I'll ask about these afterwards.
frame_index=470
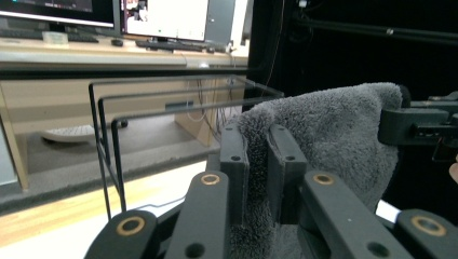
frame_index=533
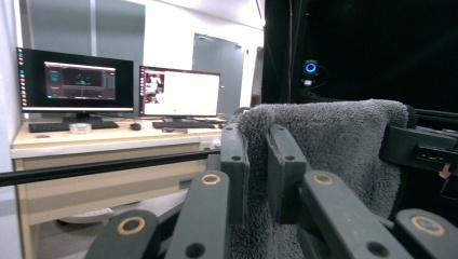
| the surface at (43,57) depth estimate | 1.33 m |
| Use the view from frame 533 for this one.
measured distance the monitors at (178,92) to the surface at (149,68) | 0.27 m |
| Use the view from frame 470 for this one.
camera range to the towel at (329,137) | 0.16 m |
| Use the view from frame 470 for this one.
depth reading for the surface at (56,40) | 1.15 m |
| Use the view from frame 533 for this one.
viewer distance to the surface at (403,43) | 1.07 m |
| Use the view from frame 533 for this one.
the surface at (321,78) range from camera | 1.43 m |
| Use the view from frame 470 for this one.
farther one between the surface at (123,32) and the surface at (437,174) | The surface at (123,32) |
